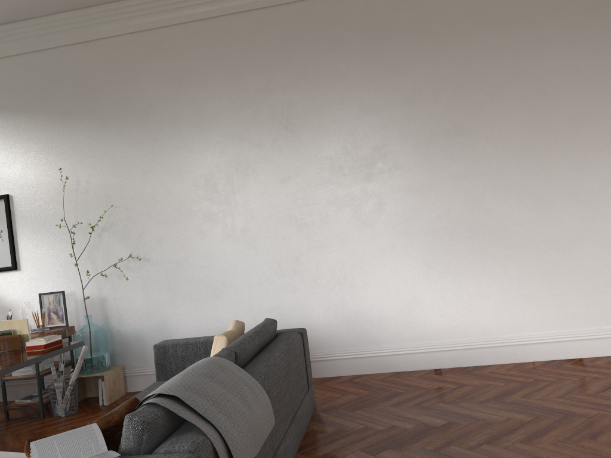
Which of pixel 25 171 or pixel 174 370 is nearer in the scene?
pixel 174 370

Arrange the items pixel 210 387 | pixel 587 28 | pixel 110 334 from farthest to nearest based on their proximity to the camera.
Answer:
pixel 110 334 → pixel 587 28 → pixel 210 387

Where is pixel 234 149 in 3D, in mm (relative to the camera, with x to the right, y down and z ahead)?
(-709, -901, 5260)

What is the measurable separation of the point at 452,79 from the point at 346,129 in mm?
1079

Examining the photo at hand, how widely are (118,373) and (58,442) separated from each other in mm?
3624

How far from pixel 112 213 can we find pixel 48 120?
3.98 ft

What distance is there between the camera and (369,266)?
5070 millimetres

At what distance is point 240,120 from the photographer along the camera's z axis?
17.2ft

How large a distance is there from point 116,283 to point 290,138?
234cm

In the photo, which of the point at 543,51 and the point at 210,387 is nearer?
the point at 210,387

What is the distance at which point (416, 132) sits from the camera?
4.98m

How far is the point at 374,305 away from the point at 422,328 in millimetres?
497

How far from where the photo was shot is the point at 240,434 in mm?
2210

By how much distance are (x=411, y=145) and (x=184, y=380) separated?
3441 mm

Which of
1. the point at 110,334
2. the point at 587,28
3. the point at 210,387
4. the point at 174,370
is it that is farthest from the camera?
the point at 110,334

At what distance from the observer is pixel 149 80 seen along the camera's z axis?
5390 millimetres

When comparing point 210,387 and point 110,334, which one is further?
point 110,334

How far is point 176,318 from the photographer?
5384 mm

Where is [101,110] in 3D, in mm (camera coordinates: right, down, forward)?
(-2110, -1352, 5477)

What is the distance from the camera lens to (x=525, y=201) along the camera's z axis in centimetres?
483

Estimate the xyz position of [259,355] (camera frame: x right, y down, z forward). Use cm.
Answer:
(-29, 72, 332)

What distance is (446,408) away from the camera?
3858 millimetres

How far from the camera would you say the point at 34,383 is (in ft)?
18.5
